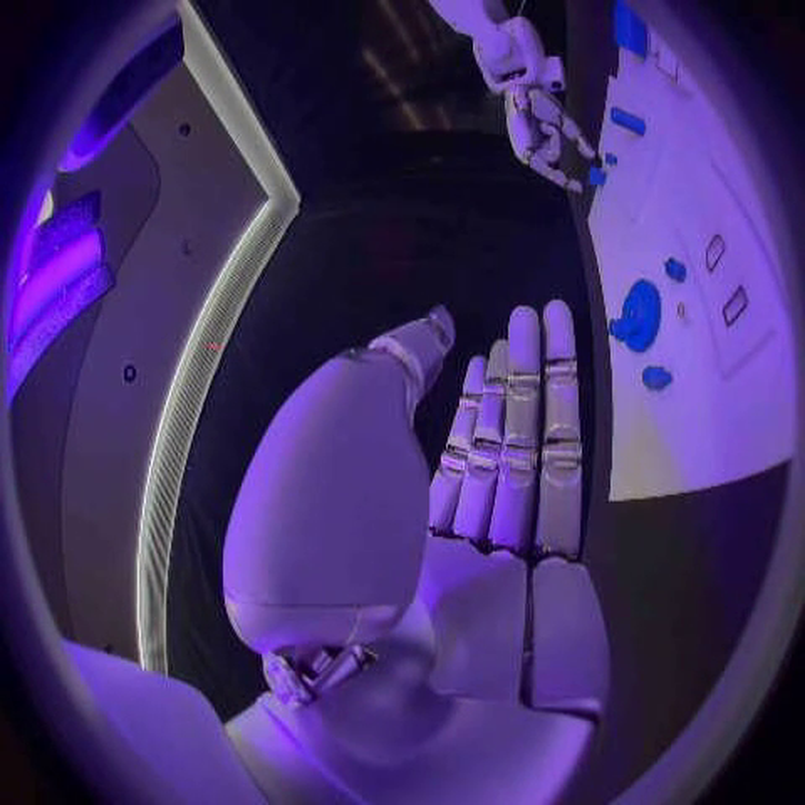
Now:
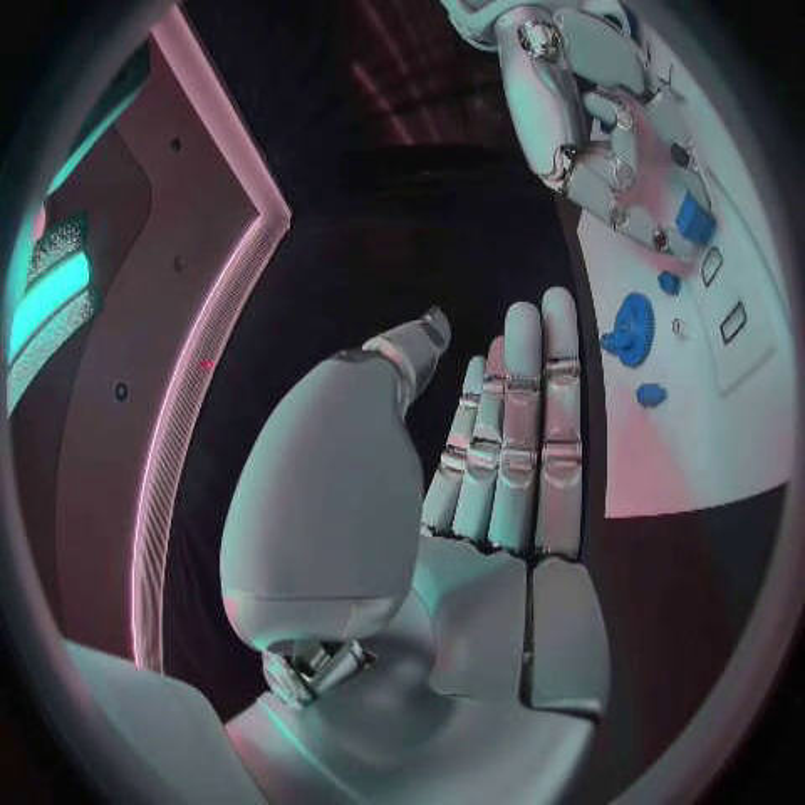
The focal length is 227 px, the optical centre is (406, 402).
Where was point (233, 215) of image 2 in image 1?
[243, 199]
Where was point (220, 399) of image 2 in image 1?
[228, 381]
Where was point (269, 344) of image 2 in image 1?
[277, 327]
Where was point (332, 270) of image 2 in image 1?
[342, 255]
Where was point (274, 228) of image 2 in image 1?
[283, 212]
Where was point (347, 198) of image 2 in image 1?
[357, 184]
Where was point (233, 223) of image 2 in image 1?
[243, 207]
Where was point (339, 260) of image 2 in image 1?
[349, 245]
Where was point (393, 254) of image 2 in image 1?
[402, 239]
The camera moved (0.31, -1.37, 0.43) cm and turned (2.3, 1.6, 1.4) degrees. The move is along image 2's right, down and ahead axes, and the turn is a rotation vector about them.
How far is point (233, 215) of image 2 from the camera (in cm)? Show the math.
In image 1: (243, 199)
Lens distortion: too large to triangulate
Estimated depth ≈ 105.8 cm
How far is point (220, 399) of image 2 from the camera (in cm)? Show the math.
In image 1: (228, 381)
Lens distortion: too large to triangulate
Estimated depth ≈ 90.1 cm
